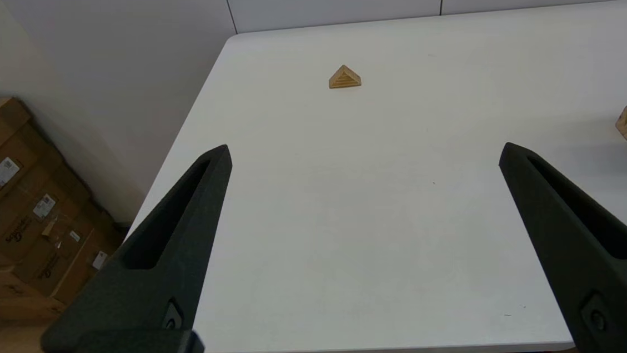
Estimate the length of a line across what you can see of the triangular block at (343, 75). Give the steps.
Actual span ≈ 4.0 cm
Endpoints: (330, 77), (357, 74)
Span in the image = sqrt((357 - 330)^2 + (77 - 74)^2) = 27 px
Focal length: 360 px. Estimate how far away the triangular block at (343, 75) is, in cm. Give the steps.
Depth = focal length * actual span / span in the image = 360 * 4.0 / 27 = 53.3 cm
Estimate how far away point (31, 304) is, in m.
1.01
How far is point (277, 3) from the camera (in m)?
0.67
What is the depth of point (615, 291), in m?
0.07
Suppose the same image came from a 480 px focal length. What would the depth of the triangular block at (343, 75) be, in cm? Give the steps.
Depth = focal length * actual span / span in the image = 480 * 4.0 / 27 = 71.1 cm
